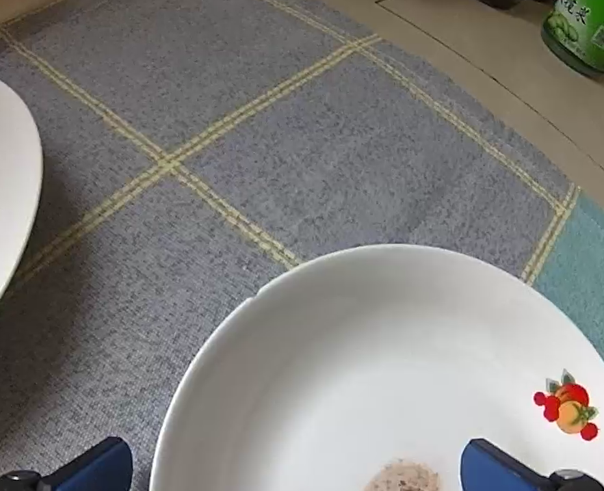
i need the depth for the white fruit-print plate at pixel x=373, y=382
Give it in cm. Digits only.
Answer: 17.7
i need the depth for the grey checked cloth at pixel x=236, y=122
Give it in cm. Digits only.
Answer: 24.3
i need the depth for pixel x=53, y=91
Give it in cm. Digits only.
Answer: 23.2
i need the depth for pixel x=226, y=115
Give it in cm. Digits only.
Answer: 24.4
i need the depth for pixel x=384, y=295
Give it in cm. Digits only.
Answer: 18.0
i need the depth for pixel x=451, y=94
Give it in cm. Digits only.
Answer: 29.3
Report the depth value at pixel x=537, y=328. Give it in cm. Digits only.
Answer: 18.4
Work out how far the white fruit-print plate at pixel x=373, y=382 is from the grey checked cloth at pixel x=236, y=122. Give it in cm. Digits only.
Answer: 14.0
